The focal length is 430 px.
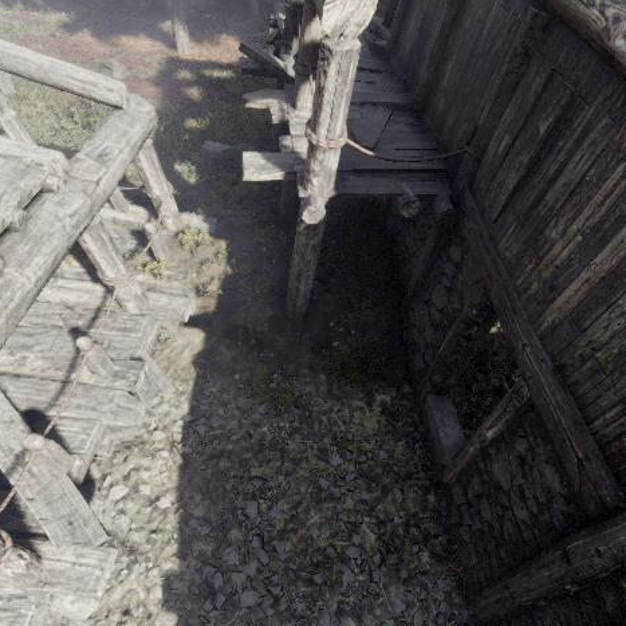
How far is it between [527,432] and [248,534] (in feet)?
14.4

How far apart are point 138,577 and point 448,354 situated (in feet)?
18.2

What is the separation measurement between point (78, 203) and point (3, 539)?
4.02 m

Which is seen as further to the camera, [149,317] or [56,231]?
[149,317]

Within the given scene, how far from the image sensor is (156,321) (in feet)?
25.6

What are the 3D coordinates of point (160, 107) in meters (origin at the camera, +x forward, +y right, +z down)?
(13.47, -4.40, -5.89)

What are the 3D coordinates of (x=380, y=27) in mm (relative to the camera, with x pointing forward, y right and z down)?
(10968, 1663, -6807)

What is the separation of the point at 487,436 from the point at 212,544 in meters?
4.35

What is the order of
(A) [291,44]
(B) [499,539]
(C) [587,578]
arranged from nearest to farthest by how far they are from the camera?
(C) [587,578] → (B) [499,539] → (A) [291,44]

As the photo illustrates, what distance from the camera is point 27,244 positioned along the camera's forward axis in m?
5.10

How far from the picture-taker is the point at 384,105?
8005mm

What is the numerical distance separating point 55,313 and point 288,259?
13.7 feet

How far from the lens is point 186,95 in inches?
571

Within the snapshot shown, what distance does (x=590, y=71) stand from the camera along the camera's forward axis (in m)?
4.05

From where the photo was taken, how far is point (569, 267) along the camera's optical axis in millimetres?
4113

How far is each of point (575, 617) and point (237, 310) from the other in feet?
21.8

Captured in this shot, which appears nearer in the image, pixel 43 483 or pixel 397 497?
pixel 43 483

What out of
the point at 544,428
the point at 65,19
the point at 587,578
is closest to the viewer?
the point at 587,578

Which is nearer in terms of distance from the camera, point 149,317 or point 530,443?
point 530,443

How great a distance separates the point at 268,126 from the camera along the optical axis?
43.1ft

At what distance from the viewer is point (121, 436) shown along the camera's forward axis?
6524 millimetres

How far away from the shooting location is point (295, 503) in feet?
21.9

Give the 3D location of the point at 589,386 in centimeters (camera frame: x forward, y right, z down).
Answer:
(375, 255, 69)
